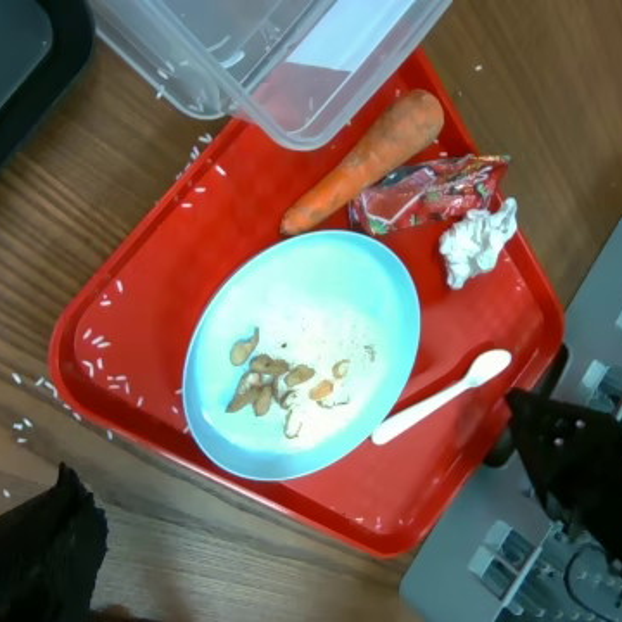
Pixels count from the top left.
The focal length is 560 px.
### Measure the width of the plate at (x=329, y=275) from the image.
A) 85.7 centimetres
B) 18.2 centimetres
C) 39.5 centimetres
D) 8.4 centimetres
B

### how far away is the plate at (x=329, y=275) from the camera in this shot
A) 21.9 centimetres
B) 12.5 centimetres
C) 38.3 centimetres
D) 7.2 centimetres
C

### Determine the distance from the plate at (x=329, y=275) to the carrot at (x=406, y=128).
A) 10.8 centimetres
B) 6.4 centimetres
C) 18.4 centimetres
A

### Range to the carrot?
A) 12.6 centimetres
B) 21.0 centimetres
C) 35.0 centimetres
C

